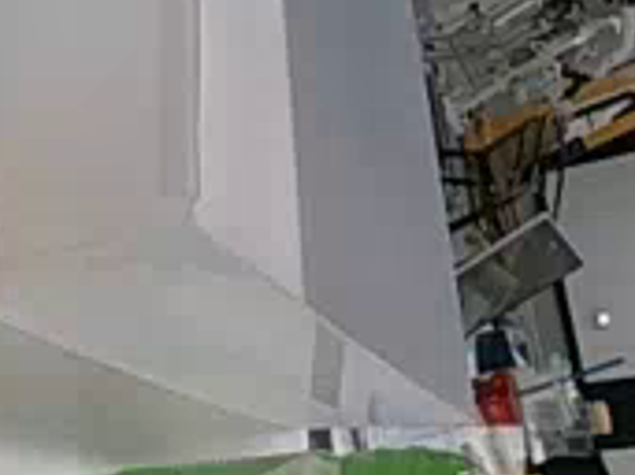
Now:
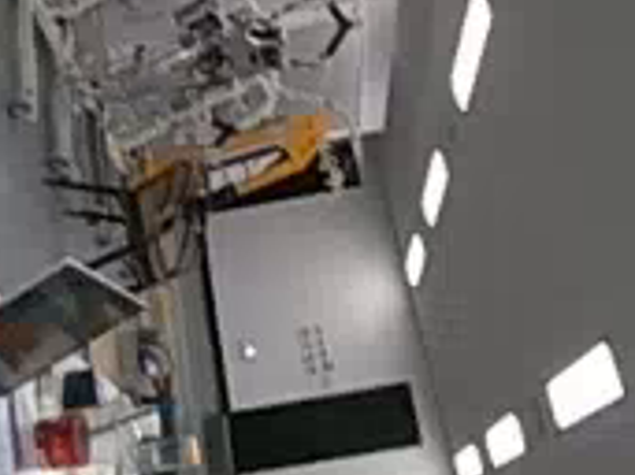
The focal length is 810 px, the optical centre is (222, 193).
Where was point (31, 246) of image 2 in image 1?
hidden
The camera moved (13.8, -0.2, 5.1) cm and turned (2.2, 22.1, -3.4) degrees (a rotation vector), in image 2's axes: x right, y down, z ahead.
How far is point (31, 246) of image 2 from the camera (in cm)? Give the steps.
In image 1: hidden, so can't triangulate
Depth ≈ 370.0 cm
